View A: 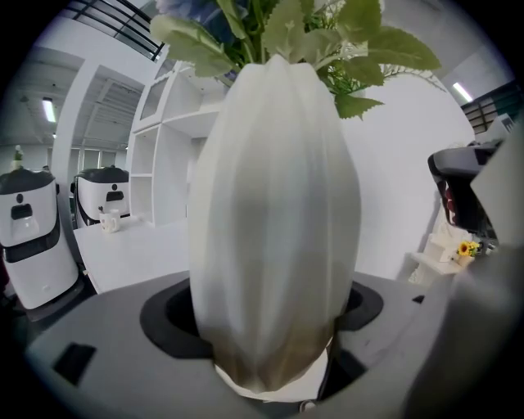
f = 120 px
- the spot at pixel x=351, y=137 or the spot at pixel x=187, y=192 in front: The spot at pixel x=351, y=137
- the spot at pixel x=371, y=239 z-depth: 21 in
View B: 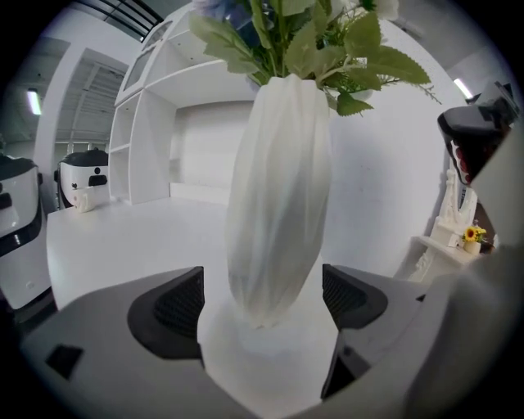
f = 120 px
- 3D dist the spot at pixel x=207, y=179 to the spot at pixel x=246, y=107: 16 in
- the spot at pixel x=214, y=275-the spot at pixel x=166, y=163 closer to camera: The spot at pixel x=214, y=275
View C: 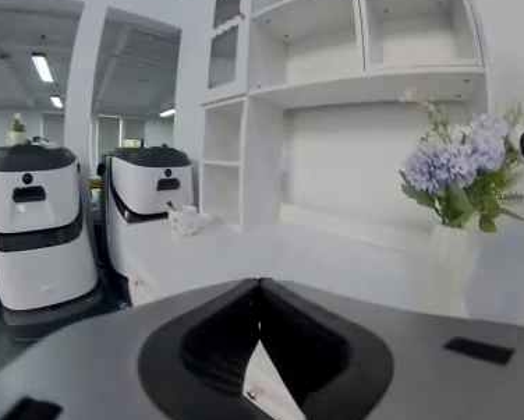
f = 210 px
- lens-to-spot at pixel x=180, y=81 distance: 61 in
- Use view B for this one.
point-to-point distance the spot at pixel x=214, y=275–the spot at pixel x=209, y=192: 19 in
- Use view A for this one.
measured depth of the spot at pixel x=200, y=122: 18 in
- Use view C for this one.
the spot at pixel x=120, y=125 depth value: 160 in
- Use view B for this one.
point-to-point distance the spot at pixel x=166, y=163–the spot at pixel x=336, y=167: 33 in
